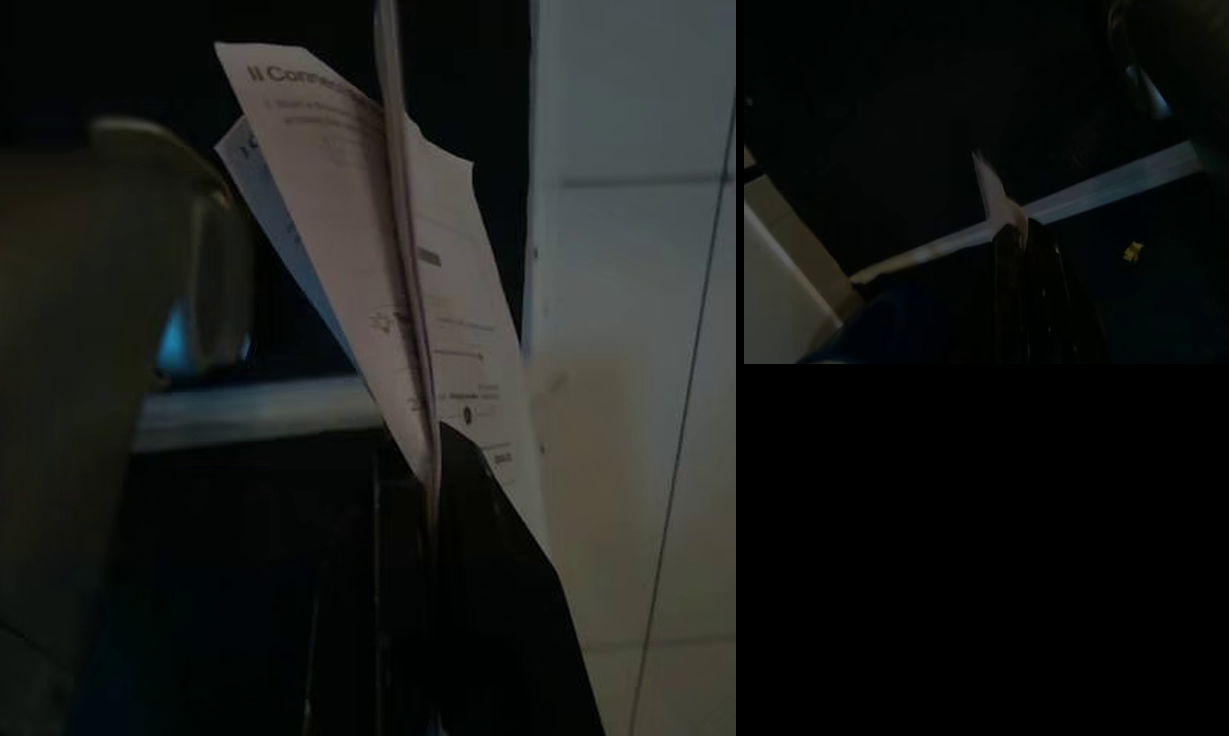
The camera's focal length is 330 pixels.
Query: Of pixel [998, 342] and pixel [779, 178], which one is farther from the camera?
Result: Pixel [779, 178]
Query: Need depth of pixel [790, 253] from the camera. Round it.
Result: Approximately 0.82 m
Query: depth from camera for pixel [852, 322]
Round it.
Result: Approximately 0.75 m
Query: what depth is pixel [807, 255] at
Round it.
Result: Approximately 0.85 m
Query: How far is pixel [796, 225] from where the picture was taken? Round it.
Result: Approximately 0.84 m
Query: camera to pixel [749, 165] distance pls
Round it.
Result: Approximately 0.79 m
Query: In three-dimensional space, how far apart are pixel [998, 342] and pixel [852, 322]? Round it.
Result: Approximately 0.81 m
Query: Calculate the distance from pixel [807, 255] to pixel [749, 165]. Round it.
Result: Approximately 0.26 m
